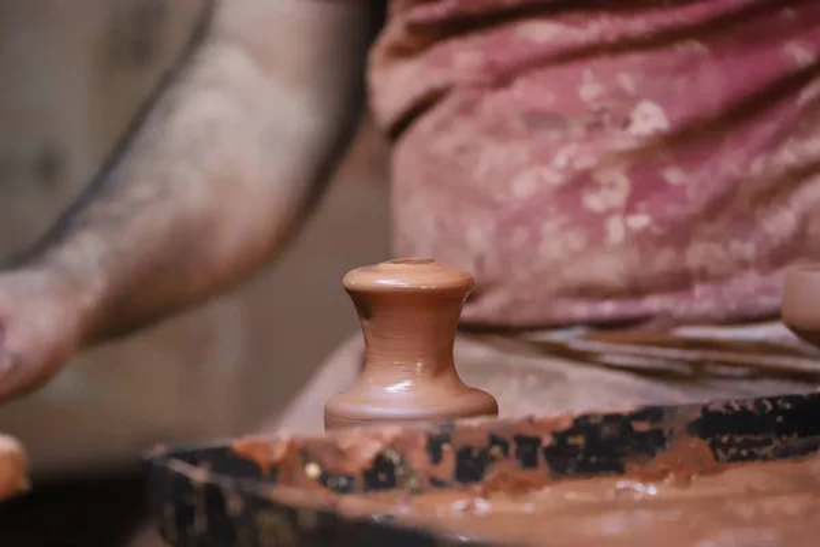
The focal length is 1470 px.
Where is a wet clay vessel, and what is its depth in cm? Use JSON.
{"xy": [407, 346], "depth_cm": 109.4}
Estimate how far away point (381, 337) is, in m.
1.101
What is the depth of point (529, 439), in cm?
100.7
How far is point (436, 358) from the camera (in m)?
1.102
